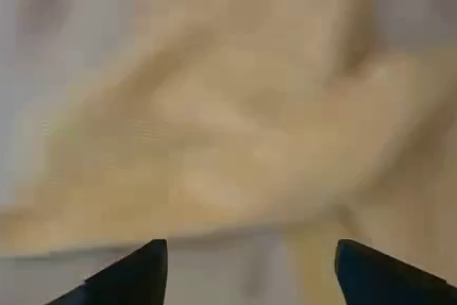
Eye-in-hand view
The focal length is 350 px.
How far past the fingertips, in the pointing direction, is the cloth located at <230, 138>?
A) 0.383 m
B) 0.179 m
B) 0.179 m
